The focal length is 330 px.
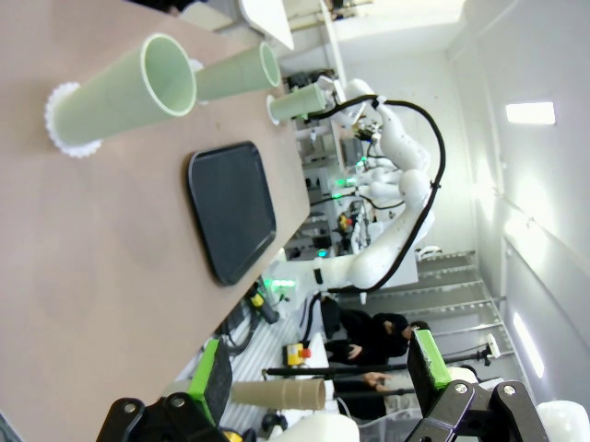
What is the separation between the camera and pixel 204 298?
0.565 metres

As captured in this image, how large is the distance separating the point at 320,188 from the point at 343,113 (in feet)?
4.994

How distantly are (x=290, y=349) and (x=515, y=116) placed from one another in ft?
10.764

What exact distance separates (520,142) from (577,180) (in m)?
1.102

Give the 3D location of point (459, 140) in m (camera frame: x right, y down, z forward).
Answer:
(2.643, -1.384, 4.825)

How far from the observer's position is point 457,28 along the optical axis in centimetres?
348.3

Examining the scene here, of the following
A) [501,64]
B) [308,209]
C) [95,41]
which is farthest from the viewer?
[501,64]

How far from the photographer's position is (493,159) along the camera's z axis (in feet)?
12.642

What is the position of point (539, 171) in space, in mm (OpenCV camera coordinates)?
(2432, -546, 2678)

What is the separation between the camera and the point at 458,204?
201.17 inches

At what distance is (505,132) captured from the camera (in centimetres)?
330.1

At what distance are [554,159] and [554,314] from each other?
1527 millimetres

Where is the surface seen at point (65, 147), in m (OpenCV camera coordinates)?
(-0.268, -0.093, 0.322)

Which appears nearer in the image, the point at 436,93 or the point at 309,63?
the point at 309,63

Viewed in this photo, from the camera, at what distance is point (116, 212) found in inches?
15.72

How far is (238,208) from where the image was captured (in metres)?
0.732

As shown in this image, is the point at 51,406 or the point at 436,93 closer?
the point at 51,406

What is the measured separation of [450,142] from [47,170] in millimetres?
5509

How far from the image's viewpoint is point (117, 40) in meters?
0.407

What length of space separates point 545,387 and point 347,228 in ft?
9.341

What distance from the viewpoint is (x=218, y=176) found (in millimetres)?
664

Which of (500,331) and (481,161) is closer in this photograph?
(500,331)

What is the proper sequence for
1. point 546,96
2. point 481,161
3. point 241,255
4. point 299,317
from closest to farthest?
point 241,255, point 299,317, point 546,96, point 481,161
